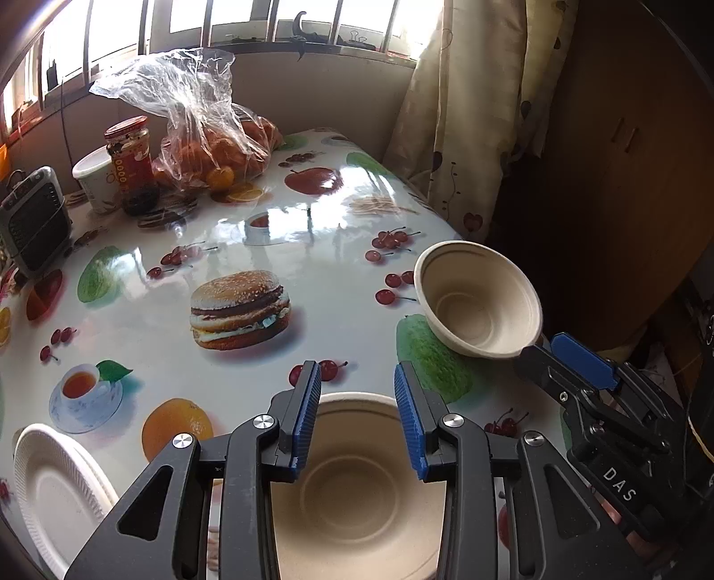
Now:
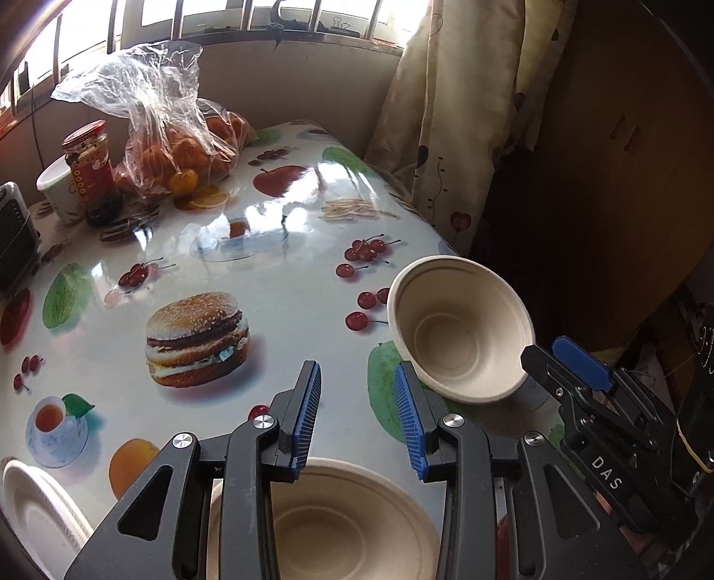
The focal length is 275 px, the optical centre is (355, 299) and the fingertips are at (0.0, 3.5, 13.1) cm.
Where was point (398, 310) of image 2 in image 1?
[422, 284]
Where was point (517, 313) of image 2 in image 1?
[526, 292]
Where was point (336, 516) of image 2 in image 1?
[369, 464]
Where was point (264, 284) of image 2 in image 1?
[300, 265]
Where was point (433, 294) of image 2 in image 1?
[451, 275]
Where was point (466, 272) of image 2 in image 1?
[479, 256]
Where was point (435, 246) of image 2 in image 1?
[451, 238]
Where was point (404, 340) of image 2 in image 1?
[430, 307]
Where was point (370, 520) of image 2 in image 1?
[403, 467]
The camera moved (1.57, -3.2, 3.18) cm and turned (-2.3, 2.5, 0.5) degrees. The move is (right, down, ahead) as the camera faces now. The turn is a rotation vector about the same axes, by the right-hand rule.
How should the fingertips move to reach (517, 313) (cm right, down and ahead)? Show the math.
Same point in image 1: (526, 292)
Lens distortion: too large to triangulate
Estimated depth ≈ 21.1 cm
Right of the camera ≈ 14.3 cm
Down from the camera ≈ 1.2 cm
From the fingertips = (right, down, depth) - fingertips = (14.3, 1.2, 21.1) - (0.0, 3.5, 13.1) = (14.3, -2.3, 8.0) cm
Between the fingers? no
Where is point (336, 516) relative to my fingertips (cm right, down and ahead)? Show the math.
Same point in image 1: (369, 464)
Lens distortion: too large to triangulate
Estimated depth ≈ 13.5 cm
Right of the camera ≈ -1.2 cm
Down from the camera ≈ 13.9 cm
From the fingertips = (right, down, depth) - fingertips = (-1.2, 13.9, 13.5) - (0.0, 3.5, 13.1) = (-1.2, 10.4, 0.4) cm
Between the fingers? no
